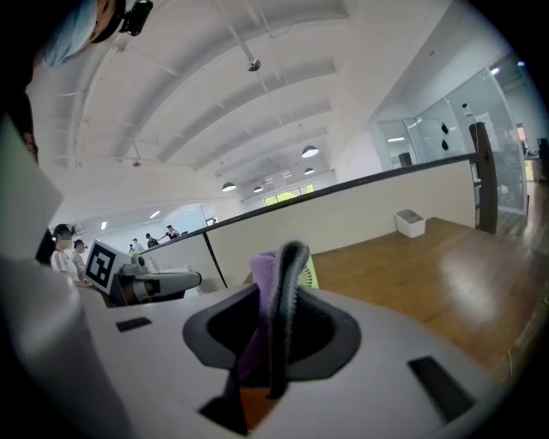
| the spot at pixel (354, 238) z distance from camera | 545 mm |
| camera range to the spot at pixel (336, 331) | 44 mm |
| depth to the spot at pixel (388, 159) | 2487 mm |
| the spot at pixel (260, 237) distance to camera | 658 mm |
